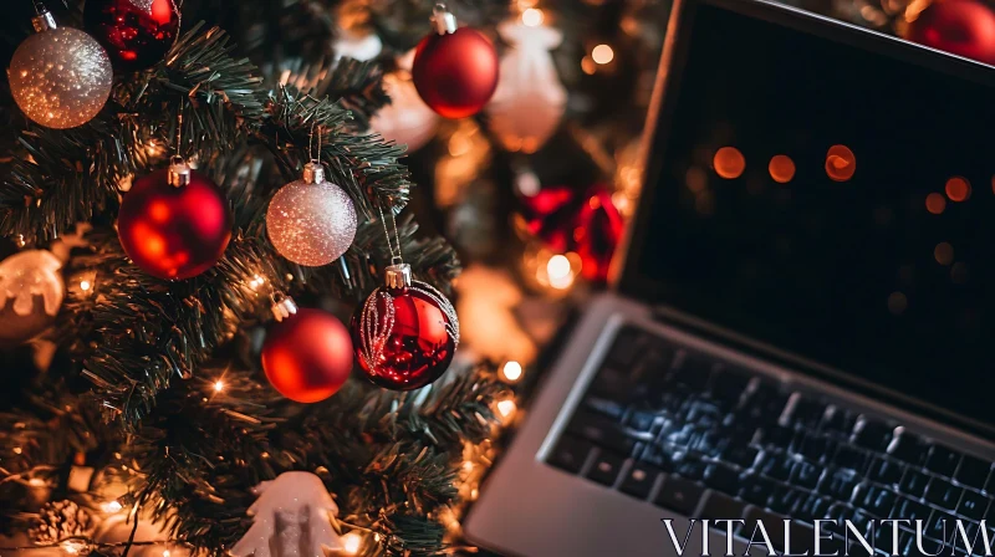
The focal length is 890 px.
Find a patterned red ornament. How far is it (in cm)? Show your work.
Location: (404, 332)
Opposite edges: (402, 389), (407, 265)
Span in pixels = sqrt((407 - 402)^2 + (389 - 265)^2) = 124 px
Real span: about 6.9 cm
Distance = focal length * real span / span in pixels = 890 * 6.9 / 124 = 49.5 cm
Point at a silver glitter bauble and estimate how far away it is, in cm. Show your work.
Location: (60, 77)
Opposite edges: (8, 70), (110, 87)
Span in pixels = sqrt((110 - 8)^2 + (87 - 70)^2) = 103 px
Real span: about 5.3 cm
Distance = focal length * real span / span in pixels = 890 * 5.3 / 103 = 45.8 cm
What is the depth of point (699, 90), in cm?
66.8
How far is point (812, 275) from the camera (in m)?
0.70
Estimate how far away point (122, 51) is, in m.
0.47
